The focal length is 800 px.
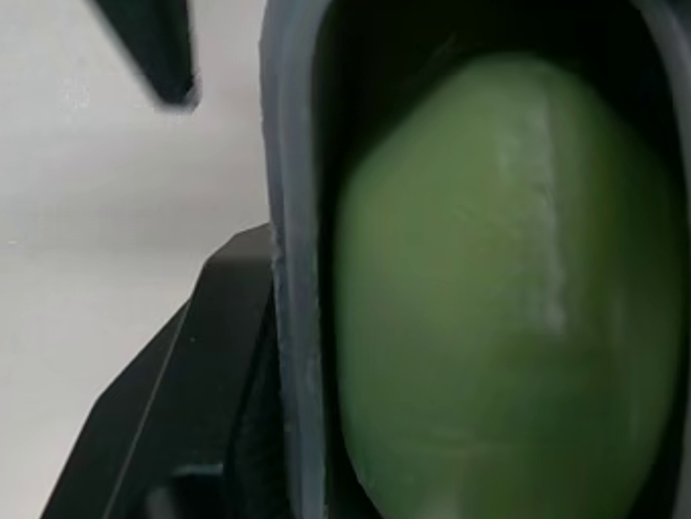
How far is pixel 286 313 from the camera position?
0.062 meters

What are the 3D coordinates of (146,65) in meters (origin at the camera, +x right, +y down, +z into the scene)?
(-0.018, -0.018, 0.072)

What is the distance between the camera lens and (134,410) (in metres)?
0.064

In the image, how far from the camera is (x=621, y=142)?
0.054 m

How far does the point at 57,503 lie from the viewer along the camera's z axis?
0.062 meters

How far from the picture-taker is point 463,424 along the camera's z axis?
5.6 centimetres

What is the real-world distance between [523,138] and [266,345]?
2.7 cm

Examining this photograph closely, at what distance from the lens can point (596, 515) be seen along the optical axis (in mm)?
59

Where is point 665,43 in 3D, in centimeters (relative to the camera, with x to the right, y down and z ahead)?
(2.2, -1.5, 5.2)

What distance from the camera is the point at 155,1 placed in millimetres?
71

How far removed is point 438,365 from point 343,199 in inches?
0.59

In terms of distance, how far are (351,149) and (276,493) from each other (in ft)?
0.093

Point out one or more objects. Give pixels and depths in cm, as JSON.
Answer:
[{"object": "green soap bar", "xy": [507, 335], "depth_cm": 5.3}]

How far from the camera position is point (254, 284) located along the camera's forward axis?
0.071 metres
